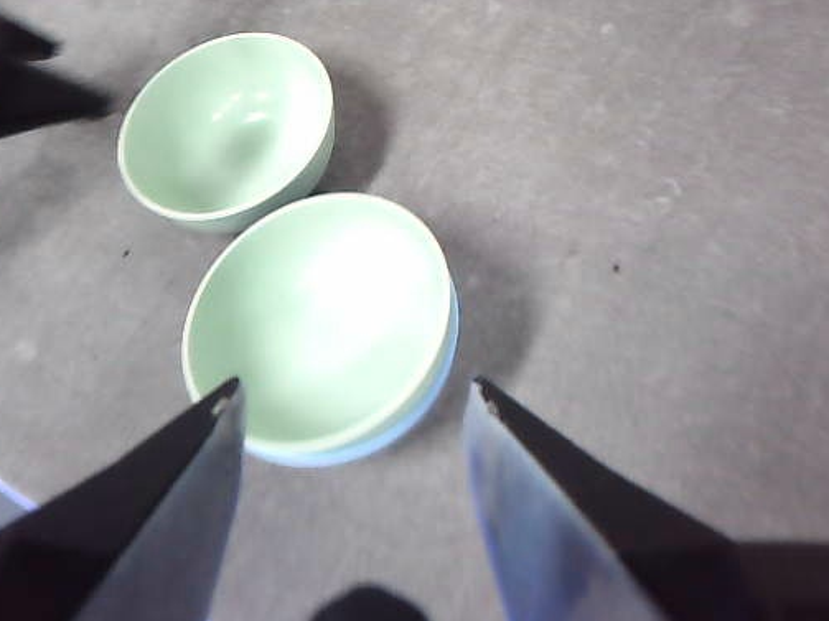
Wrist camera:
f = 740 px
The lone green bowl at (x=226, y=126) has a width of 14 cm.
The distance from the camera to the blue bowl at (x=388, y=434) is 33 cm.
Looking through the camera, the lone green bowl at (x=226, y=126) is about 50 cm away.
